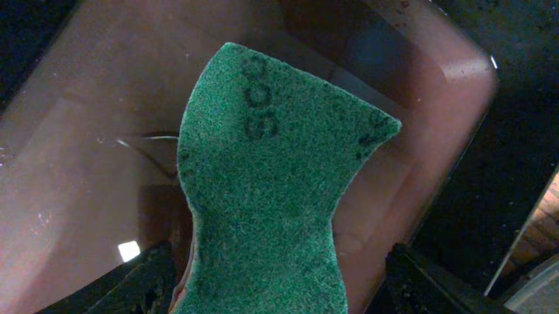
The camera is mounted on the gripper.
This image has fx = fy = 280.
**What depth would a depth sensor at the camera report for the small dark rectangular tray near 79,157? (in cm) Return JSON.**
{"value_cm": 10.7}

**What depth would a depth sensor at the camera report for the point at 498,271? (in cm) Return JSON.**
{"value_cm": 10.4}

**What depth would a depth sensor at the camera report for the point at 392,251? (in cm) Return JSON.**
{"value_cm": 9.3}

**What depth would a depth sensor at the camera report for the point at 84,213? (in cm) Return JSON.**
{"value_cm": 11.0}

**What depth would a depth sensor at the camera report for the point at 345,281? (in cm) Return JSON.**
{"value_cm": 13.7}

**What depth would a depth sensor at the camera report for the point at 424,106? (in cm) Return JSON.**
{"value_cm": 13.9}

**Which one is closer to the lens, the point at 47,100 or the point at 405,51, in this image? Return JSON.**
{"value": "point at 47,100"}

